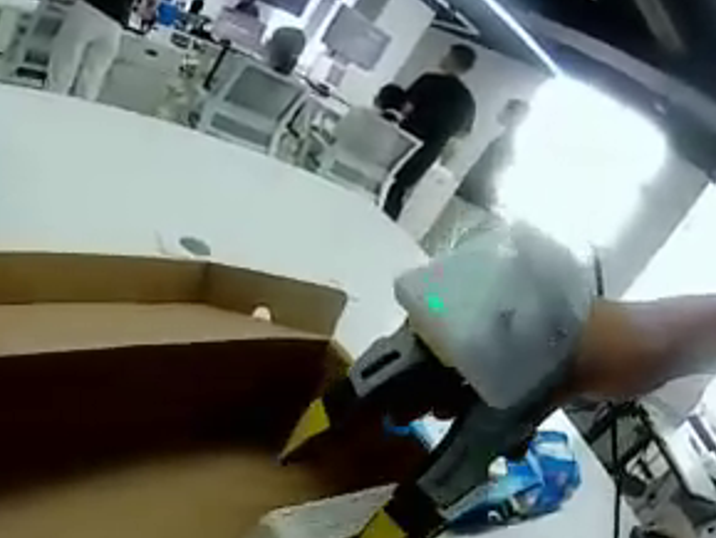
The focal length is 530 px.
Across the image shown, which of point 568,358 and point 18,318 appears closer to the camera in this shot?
point 568,358

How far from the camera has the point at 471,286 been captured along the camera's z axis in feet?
0.720

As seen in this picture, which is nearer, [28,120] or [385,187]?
[28,120]

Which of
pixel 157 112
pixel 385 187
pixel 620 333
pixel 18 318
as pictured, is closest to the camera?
pixel 620 333

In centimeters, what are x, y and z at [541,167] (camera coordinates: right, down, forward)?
(176.8, -105.1, 478.5)

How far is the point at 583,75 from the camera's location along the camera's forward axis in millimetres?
4632

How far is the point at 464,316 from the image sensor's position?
0.215 meters

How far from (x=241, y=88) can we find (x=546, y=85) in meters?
3.539

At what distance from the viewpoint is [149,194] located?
655 mm

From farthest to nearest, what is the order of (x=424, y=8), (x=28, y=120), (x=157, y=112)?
(x=424, y=8)
(x=157, y=112)
(x=28, y=120)

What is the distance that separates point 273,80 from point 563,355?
2.646 meters

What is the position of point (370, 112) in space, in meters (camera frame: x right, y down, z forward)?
(0.097, -0.893, 2.885)

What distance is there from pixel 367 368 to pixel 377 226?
0.895 meters

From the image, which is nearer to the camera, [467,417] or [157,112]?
[467,417]

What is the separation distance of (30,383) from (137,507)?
0.335 ft

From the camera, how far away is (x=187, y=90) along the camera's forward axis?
2.918m

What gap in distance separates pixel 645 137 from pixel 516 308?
498.0cm

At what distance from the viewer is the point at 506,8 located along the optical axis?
14.258ft

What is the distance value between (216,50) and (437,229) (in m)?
1.959

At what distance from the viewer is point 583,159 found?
4573mm

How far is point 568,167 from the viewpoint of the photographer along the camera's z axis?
4.654m

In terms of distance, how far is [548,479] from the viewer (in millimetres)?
523

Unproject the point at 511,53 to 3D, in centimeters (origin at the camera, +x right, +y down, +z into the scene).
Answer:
(169.5, -238.1, 513.0)
